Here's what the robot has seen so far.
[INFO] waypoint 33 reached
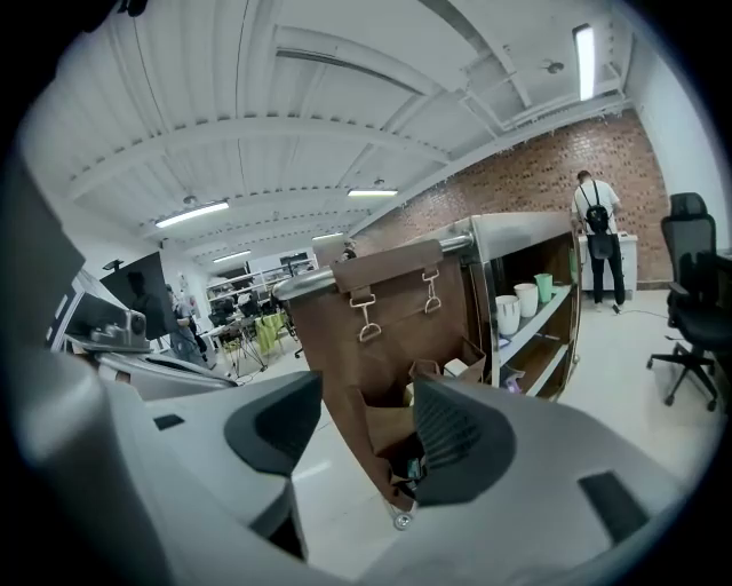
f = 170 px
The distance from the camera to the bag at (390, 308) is 0.23 m.
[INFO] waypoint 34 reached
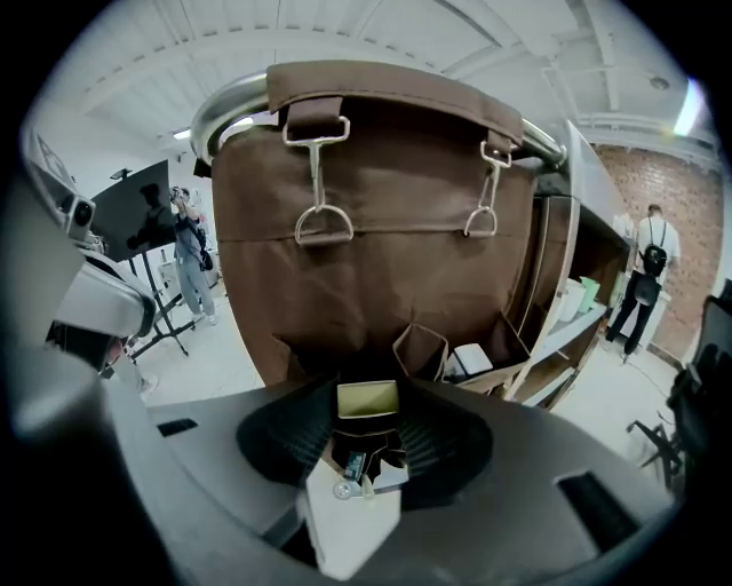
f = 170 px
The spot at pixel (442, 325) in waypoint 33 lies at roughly 0.27 m from the camera.
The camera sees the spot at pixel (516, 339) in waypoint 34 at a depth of 0.14 m.
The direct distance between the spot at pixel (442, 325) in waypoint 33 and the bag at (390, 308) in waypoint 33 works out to 0.11 m.
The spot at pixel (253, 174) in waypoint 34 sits 0.08 m from the camera.
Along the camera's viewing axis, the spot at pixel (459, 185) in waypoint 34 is 0.09 m out.
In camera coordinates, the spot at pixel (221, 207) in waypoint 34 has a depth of 0.10 m.
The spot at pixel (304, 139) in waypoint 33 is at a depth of 1.78 m.
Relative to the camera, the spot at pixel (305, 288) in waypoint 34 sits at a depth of 0.11 m.
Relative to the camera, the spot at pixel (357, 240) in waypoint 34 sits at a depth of 0.10 m.
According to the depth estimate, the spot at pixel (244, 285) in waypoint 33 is 4.71 m from the camera.
